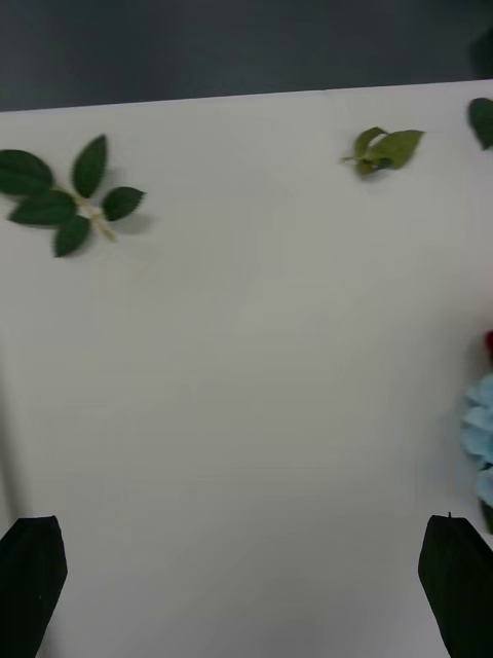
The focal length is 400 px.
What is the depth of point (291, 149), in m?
0.471
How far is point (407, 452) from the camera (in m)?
0.412
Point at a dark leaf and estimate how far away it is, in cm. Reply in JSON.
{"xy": [87, 172], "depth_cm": 37.0}
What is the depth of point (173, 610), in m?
0.319
